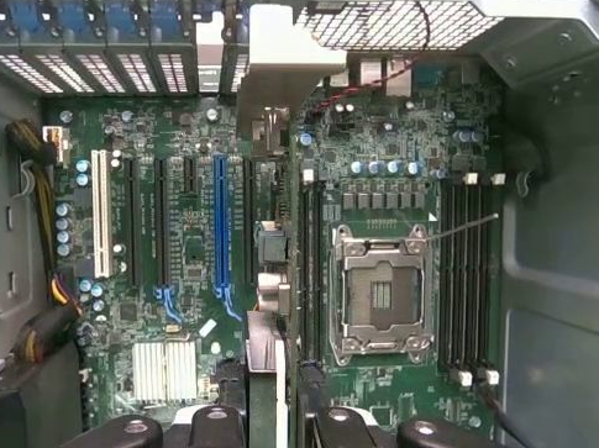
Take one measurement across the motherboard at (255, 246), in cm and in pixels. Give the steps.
True size ≈ 31.6 cm
Edge pixels: (58, 243), (498, 251)
Apparent size = sqrt((498 - 58)^2 + (251 - 243)^2) = 440 px
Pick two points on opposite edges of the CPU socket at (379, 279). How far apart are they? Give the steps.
True size ≈ 8.3 cm
Edge pixels: (379, 238), (380, 353)
Apparent size = sqrt((380 - 379)^2 + (353 - 238)^2) = 115 px
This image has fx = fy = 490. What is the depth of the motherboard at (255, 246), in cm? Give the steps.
Depth = focal length * true size / apparent size = 490 * 31.6 / 440 = 35.2 cm
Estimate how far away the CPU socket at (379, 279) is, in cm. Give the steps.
Depth = focal length * true size / apparent size = 490 * 8.3 / 115 = 35.4 cm
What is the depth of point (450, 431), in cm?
10.3
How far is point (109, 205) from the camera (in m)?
0.330
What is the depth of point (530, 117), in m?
0.322
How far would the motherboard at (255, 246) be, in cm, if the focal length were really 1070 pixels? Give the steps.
Depth = focal length * true size / apparent size = 1070 * 31.6 / 440 = 76.8 cm
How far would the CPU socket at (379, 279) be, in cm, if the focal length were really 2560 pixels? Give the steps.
Depth = focal length * true size / apparent size = 2560 * 8.3 / 115 = 184.8 cm
